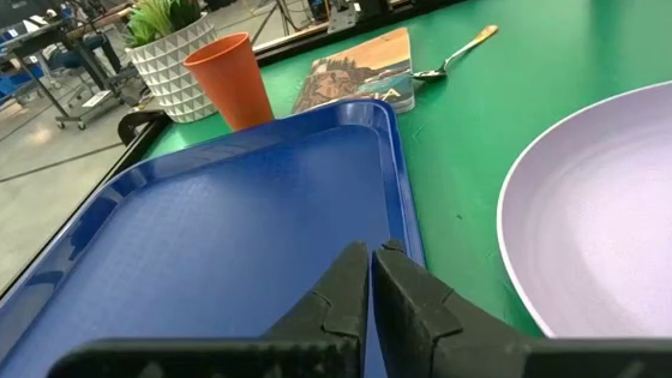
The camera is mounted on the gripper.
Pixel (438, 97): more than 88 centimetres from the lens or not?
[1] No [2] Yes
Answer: 1
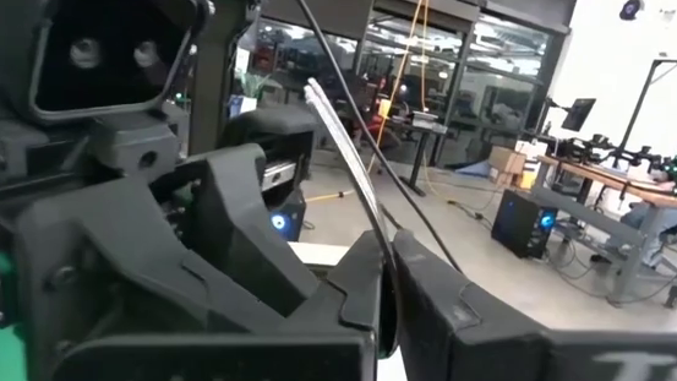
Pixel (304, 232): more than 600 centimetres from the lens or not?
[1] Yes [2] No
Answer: 2
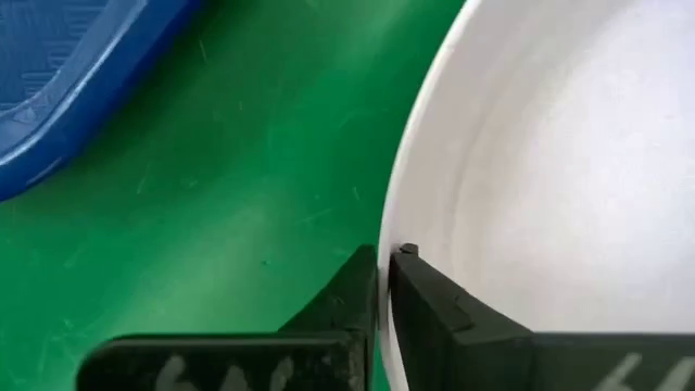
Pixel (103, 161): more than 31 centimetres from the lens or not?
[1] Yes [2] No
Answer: 2
